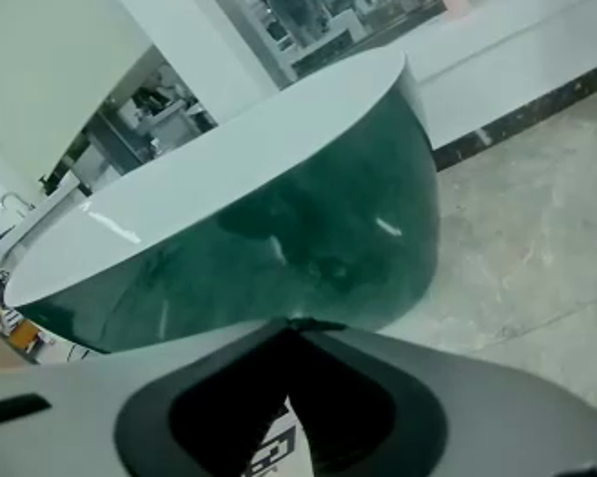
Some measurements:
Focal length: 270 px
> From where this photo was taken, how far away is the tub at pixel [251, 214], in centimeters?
Roughly 33.8cm.
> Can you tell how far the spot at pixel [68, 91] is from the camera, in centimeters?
Roughly 91.2cm.
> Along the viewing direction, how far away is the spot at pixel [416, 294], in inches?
Roughly 23.4in.
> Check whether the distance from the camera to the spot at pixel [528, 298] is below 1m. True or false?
True.
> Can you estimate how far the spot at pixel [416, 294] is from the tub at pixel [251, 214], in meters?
Roughly 0.440m.
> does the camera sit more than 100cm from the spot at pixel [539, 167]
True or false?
False.
